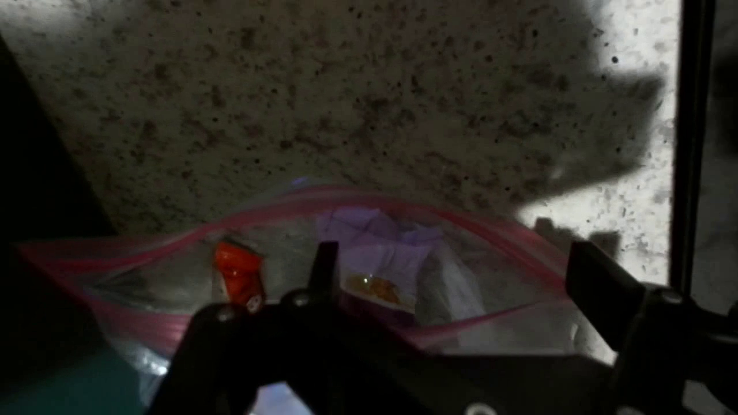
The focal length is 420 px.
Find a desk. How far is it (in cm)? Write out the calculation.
Position in the image: (357, 104)
Opposite edges: (64, 141), (673, 141)
Size in pixels = 673 − 64 = 609 px
Physical size ≈ 28.2 cm
Distance from the camera = focal length × physical size ÷ size in pixels = 420 × 28.2 ÷ 609 = 19.4 cm
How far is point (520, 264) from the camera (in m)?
0.209
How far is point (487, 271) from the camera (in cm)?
21.3
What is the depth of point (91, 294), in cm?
21.9
